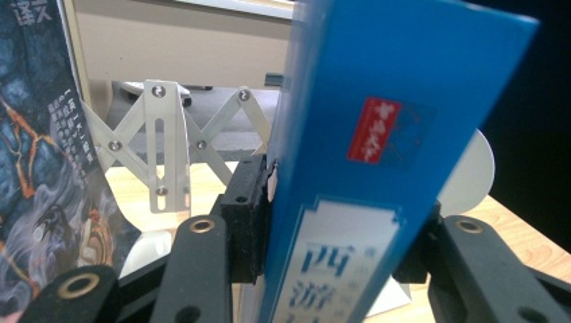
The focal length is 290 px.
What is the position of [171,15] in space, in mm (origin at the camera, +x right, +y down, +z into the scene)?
(-470, -601, 1192)

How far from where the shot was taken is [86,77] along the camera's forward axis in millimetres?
1224

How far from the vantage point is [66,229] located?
0.18m

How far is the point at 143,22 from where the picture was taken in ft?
3.85

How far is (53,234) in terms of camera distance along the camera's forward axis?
0.543ft

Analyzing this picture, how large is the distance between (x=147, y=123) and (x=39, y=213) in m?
0.10

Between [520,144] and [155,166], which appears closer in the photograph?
[155,166]

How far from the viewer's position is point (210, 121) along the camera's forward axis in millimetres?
258

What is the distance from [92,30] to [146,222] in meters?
1.19

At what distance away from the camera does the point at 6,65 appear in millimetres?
135

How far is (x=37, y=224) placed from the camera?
0.499 ft

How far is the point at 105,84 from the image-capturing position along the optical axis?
159.4 cm

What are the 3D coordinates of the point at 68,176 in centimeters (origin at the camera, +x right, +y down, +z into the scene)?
(-13.8, 1.0, 18.3)

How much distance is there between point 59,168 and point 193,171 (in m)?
0.21

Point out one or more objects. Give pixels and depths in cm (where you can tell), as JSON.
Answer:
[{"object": "white folding book rack", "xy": [167, 147], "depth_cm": 24.8}, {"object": "blue book", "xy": [376, 135]}]

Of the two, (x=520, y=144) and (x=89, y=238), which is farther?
(x=520, y=144)

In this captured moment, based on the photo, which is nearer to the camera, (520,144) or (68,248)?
(68,248)

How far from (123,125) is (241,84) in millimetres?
1304
